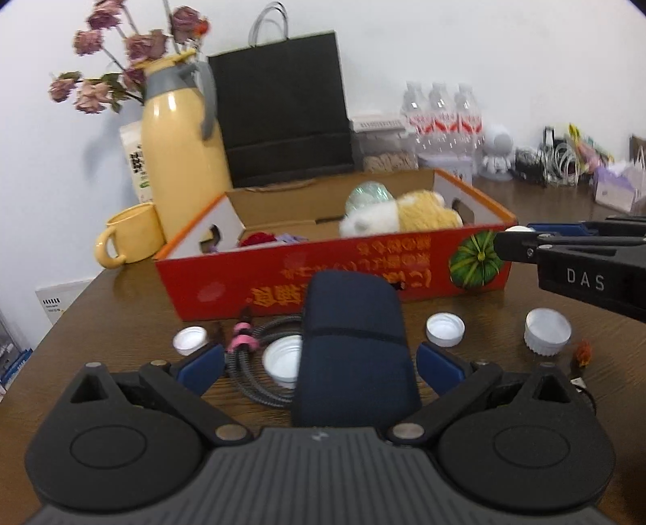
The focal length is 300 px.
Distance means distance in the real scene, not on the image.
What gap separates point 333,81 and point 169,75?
28.4cm

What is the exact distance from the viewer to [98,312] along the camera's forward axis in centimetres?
31.5

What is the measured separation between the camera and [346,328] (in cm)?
18.1

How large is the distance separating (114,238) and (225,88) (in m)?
0.340

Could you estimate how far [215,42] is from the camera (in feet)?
1.694

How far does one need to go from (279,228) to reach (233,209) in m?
0.081

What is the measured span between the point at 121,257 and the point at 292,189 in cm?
30.8

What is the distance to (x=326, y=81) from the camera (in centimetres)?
47.9

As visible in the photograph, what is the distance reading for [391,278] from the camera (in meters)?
0.248

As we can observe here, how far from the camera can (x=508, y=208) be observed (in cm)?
44.8

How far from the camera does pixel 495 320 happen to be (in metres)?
0.223

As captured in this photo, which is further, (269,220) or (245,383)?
(269,220)

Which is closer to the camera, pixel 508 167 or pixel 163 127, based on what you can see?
pixel 163 127

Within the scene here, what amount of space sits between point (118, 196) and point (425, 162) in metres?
0.765

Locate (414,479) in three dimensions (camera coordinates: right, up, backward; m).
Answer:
(0.017, -0.039, -0.043)

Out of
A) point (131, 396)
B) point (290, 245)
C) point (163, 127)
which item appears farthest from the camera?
point (163, 127)

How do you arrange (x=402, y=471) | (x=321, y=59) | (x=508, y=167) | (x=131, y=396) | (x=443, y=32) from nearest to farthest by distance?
(x=402, y=471)
(x=131, y=396)
(x=321, y=59)
(x=443, y=32)
(x=508, y=167)

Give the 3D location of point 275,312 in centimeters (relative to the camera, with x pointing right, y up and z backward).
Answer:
(-4.2, -4.5, -26.7)

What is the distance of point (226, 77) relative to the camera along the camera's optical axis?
18.82 inches

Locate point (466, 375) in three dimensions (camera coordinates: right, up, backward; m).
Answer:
(0.052, -0.040, -0.094)

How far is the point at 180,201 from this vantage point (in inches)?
16.76

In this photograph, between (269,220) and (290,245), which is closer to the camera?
(290,245)

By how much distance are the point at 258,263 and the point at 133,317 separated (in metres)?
0.187
